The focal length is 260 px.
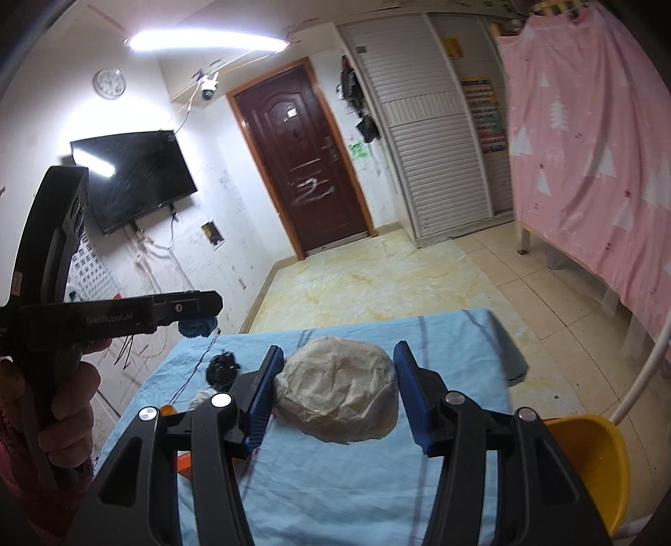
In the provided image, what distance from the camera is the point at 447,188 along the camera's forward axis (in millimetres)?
1844

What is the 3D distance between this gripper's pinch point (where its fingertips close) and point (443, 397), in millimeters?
66

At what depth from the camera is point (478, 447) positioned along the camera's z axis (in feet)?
0.163

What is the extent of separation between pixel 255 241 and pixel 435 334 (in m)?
2.522

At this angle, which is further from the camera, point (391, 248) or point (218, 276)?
point (391, 248)

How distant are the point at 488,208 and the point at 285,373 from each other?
2365 millimetres

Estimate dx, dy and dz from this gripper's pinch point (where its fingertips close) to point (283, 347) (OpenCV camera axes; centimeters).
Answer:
(-7.7, 5.0, 22.7)

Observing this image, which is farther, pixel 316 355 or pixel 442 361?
pixel 442 361

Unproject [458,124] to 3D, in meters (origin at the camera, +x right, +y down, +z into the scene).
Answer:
(0.954, -1.272, 1.567)

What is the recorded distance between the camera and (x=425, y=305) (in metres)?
1.487

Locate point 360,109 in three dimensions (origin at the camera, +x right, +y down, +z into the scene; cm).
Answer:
(18.8, -140.0, 168.6)

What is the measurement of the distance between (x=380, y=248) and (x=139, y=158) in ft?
6.860

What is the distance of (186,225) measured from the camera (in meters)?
1.524

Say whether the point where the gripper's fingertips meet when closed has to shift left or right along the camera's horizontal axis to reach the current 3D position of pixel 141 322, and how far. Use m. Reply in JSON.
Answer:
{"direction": "left", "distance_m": 0.101}

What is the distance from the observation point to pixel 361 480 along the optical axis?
167 millimetres

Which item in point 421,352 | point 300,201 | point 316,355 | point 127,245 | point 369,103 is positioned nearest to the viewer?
point 316,355

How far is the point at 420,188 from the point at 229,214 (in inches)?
65.96

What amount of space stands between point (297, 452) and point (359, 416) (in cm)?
17.6

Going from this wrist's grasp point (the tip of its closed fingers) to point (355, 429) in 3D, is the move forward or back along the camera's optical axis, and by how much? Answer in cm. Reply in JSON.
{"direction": "back", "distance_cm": 4.8}

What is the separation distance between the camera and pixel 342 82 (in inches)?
61.87

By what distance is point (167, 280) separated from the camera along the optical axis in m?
1.248

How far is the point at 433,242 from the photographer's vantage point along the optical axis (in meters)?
2.084

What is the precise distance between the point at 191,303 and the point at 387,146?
1.932m

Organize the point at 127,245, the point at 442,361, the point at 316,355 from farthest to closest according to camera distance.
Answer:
the point at 127,245 → the point at 442,361 → the point at 316,355

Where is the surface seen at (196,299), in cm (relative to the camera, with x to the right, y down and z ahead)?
(-9.7, 0.8, 16.1)

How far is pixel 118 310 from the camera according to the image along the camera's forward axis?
9.2cm

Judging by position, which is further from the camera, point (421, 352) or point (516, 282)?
point (516, 282)
